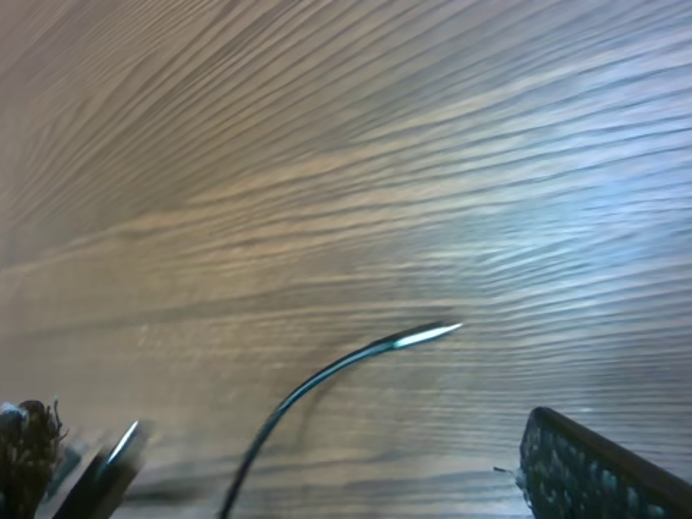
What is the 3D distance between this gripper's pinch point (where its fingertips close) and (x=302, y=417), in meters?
0.184

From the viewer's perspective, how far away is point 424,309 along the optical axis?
0.233 m

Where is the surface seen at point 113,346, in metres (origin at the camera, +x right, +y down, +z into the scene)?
(-0.189, 0.071, 0.362)

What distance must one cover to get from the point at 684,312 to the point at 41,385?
49.2 cm

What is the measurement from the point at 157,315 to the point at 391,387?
0.615ft

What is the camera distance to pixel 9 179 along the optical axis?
45.7 centimetres

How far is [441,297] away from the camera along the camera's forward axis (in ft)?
0.752

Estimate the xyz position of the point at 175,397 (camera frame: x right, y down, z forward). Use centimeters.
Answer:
(-12.2, 9.9, 32.3)

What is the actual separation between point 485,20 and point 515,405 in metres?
0.173

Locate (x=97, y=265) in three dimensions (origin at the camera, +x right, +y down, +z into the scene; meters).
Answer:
(-0.209, 0.006, 0.373)

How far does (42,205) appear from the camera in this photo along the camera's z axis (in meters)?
0.419

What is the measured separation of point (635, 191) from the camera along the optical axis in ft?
0.629

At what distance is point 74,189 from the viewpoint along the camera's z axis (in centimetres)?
39.1

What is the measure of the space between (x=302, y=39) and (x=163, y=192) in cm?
14.7

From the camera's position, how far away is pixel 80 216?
387 millimetres

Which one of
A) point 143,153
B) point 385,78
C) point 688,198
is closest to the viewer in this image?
point 688,198

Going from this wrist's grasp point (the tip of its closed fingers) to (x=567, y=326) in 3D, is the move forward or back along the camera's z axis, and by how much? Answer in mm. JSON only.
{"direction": "forward", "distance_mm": 109}

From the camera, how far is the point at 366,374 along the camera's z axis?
249 millimetres

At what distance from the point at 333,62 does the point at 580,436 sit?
22.8 cm

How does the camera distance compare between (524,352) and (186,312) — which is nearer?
(524,352)

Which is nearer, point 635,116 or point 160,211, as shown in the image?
point 635,116

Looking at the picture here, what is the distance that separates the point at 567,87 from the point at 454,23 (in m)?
0.061

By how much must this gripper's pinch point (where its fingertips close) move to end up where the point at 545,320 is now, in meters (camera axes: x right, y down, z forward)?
(0.094, -0.008, 0.113)

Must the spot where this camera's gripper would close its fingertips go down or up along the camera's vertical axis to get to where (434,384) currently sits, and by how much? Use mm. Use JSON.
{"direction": "down", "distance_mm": 26}

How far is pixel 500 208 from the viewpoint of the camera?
21.6 centimetres

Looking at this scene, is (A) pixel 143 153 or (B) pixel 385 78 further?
(A) pixel 143 153

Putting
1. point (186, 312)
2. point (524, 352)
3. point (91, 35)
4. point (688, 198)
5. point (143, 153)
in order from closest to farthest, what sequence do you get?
1. point (688, 198)
2. point (524, 352)
3. point (186, 312)
4. point (143, 153)
5. point (91, 35)
